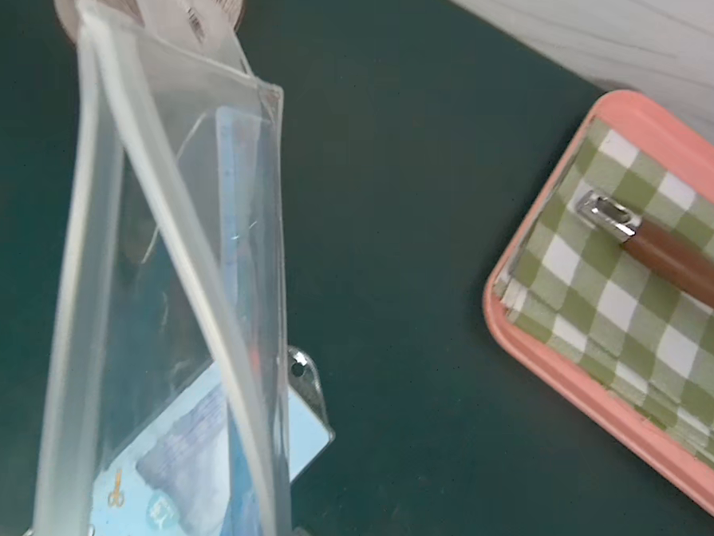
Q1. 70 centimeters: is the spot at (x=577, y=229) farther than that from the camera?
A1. no

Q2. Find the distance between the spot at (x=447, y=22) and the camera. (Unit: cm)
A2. 44.6 centimeters

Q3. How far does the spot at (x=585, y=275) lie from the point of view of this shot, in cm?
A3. 40.5 centimeters

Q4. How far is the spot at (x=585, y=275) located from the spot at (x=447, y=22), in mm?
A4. 208 millimeters

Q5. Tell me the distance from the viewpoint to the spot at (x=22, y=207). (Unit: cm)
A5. 31.2 centimeters

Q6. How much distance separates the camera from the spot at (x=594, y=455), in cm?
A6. 38.2 centimeters

